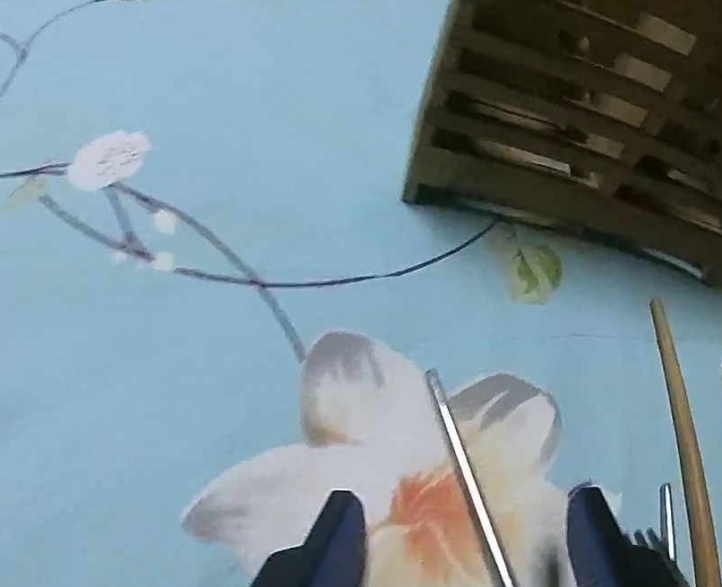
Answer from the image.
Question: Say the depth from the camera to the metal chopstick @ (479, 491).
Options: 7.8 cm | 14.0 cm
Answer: 14.0 cm

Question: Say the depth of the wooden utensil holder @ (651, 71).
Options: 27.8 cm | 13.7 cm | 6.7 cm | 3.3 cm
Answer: 13.7 cm

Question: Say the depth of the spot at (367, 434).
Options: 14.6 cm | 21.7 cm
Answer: 14.6 cm

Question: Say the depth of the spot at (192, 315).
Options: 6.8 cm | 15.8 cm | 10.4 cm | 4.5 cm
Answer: 15.8 cm

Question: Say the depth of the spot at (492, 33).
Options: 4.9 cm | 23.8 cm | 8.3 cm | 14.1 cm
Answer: 14.1 cm

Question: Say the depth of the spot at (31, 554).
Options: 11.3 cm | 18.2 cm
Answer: 11.3 cm

